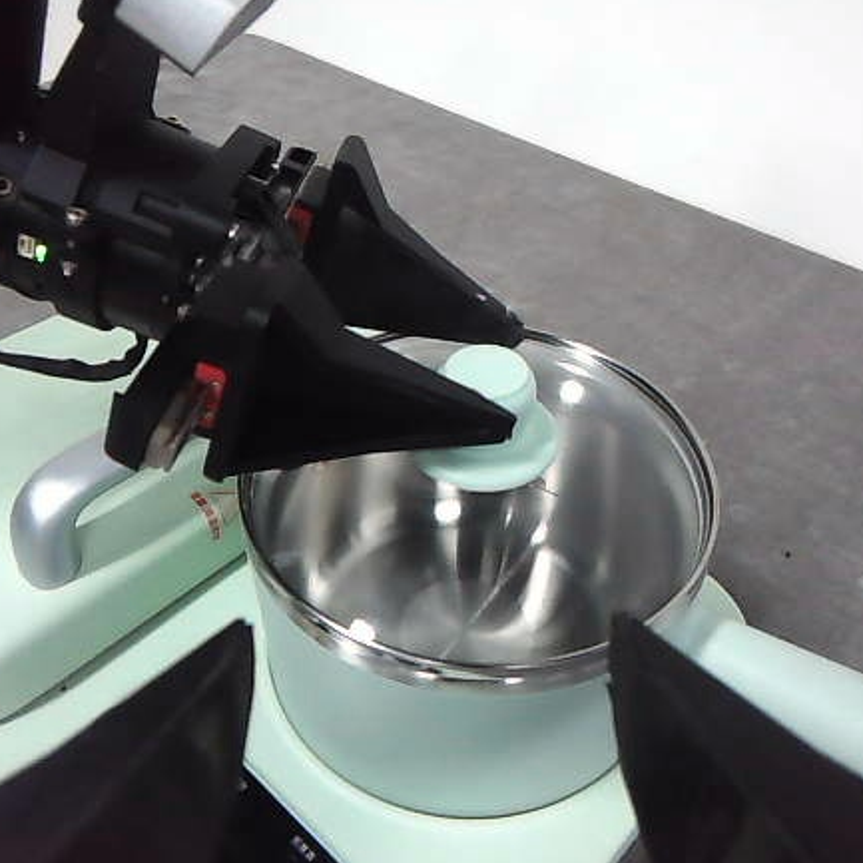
[request] Suppose the picture is rotated 270 degrees clockwise. Is the lid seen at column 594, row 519 then in the bottom or top half?
[reply] top
[request] Would a gripper moving from the chrome handle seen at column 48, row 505 to the lid need to go rightward in the frame?
[reply] yes
[request] Which side of the chrome handle is its far side from the gripper, right or left, as the camera sees it?
[reply] left
